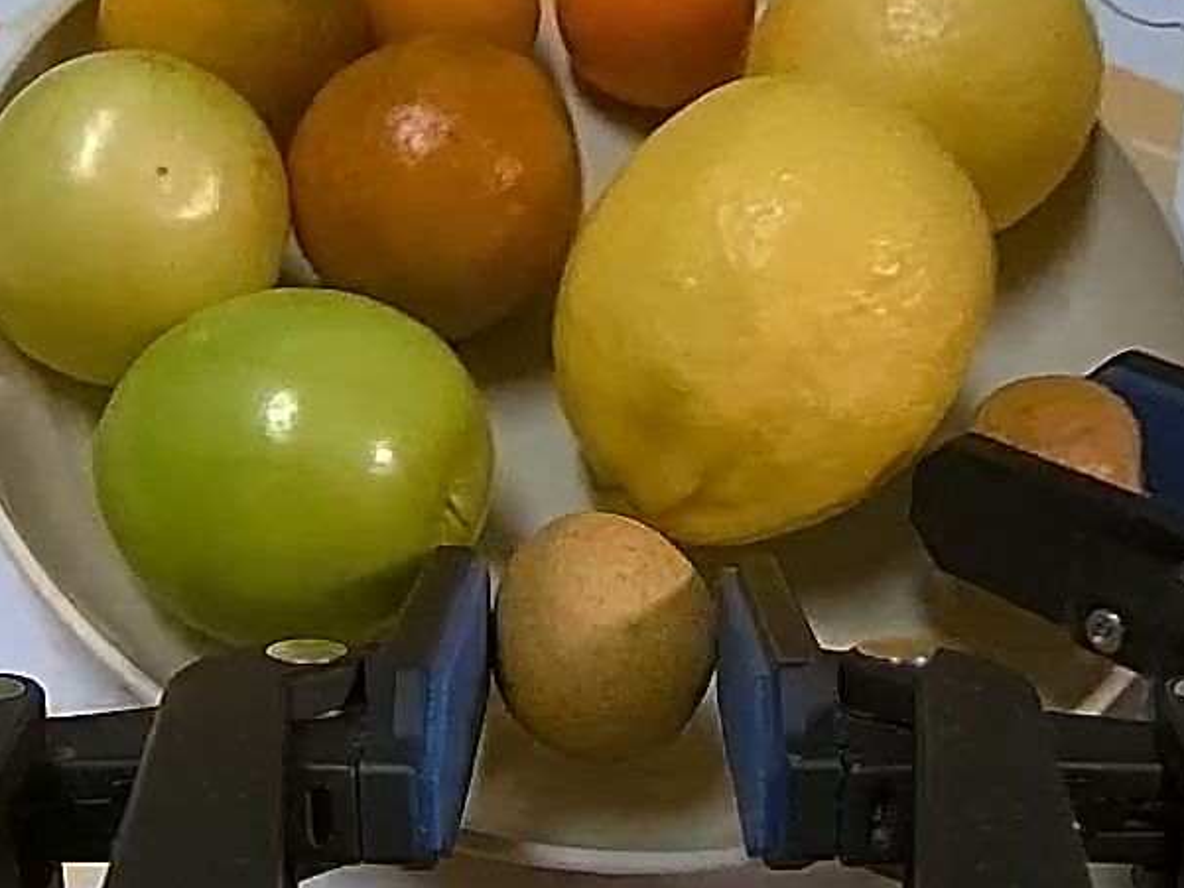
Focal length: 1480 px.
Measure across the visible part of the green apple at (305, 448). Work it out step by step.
Real size ≈ 4.7 cm
Opposite edges: (152, 599), (428, 329)
Apparent size = √((428 − 152)² + (599 − 329)²) = 386 px
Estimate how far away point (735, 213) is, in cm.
18.4
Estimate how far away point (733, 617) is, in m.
0.14
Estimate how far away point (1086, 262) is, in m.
0.25
